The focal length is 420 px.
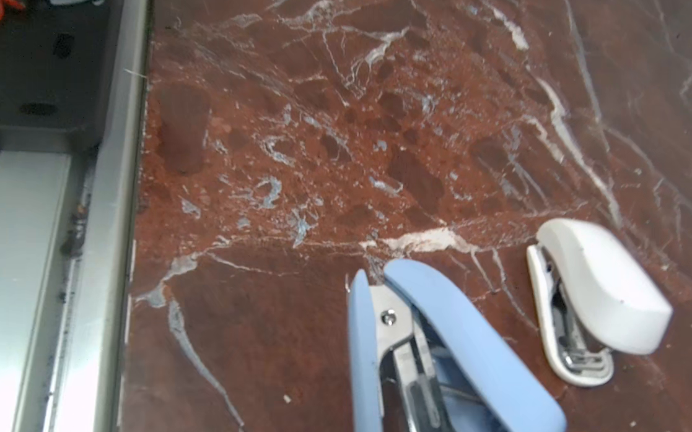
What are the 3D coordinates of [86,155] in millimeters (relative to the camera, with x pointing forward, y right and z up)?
(166, -97, 20)

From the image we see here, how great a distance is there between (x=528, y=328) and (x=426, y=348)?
8.6 centimetres

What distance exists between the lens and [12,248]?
138mm

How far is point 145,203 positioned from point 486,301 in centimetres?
13.6

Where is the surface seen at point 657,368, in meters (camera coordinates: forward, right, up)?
(0.166, 0.133, -0.061)

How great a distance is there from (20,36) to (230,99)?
0.259 ft

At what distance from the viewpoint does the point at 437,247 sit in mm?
178

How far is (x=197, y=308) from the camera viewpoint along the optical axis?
0.139m

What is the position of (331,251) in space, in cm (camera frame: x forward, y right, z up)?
(16.4, -0.5, -1.4)

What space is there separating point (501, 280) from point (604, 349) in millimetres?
47

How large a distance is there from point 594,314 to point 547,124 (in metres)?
0.148

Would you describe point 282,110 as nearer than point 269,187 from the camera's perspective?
No

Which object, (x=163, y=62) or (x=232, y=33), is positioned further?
(x=232, y=33)

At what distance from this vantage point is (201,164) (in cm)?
17.5

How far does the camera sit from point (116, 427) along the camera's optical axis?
0.114m

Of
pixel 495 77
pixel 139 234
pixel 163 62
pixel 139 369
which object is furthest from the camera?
pixel 495 77

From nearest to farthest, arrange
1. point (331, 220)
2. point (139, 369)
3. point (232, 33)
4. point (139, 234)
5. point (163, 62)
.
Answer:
point (139, 369) < point (139, 234) < point (331, 220) < point (163, 62) < point (232, 33)

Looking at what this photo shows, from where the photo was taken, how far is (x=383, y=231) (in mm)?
176

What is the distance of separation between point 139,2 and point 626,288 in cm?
24.9

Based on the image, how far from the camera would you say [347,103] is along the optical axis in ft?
0.726

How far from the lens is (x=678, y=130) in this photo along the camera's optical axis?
0.958 feet

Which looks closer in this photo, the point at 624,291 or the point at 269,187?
the point at 624,291

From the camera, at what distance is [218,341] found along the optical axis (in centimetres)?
13.4
